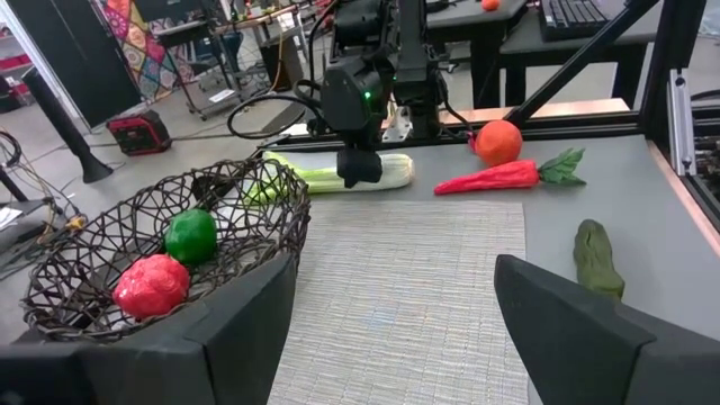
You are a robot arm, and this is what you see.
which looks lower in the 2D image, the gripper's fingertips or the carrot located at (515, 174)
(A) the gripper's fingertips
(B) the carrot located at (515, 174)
(A) the gripper's fingertips
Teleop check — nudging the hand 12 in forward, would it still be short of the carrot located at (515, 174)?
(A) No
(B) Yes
(B) Yes
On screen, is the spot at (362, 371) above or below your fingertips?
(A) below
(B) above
(A) below
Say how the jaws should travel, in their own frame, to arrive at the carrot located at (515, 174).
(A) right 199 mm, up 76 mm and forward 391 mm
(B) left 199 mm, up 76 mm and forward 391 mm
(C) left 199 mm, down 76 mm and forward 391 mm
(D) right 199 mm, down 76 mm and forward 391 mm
(D) right 199 mm, down 76 mm and forward 391 mm
